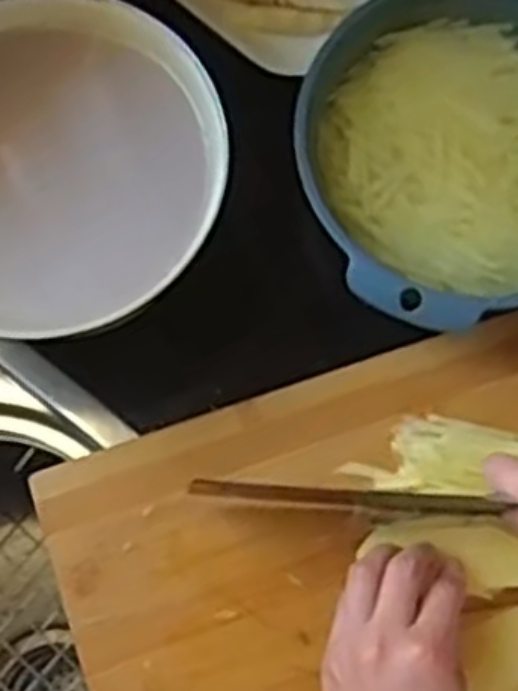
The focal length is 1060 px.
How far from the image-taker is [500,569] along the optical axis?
0.57 m

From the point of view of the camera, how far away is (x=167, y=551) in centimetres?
58.8

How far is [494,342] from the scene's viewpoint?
61.8 cm

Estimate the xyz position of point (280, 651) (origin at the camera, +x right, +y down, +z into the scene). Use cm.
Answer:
(1.2, 16.5, 57.1)

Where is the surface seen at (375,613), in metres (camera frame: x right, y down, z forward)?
(0.056, 0.128, 0.506)

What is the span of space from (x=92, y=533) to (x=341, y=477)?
5.63 inches

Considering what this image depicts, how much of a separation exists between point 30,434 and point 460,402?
0.26 m

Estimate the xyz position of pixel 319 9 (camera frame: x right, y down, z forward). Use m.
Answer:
(0.039, -0.216, 0.680)

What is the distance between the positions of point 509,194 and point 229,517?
24.8 cm

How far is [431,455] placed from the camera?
0.58m

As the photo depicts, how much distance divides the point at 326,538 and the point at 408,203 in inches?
7.88

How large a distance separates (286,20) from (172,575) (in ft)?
1.17

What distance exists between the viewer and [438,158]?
0.63 m

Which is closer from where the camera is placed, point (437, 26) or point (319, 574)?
point (319, 574)

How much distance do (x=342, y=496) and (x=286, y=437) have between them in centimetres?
4.6

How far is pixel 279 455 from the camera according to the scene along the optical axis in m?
0.60

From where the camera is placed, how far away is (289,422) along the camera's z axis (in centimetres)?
60.6

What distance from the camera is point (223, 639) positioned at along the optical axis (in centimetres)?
57.2

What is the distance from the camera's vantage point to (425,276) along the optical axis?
0.61 m
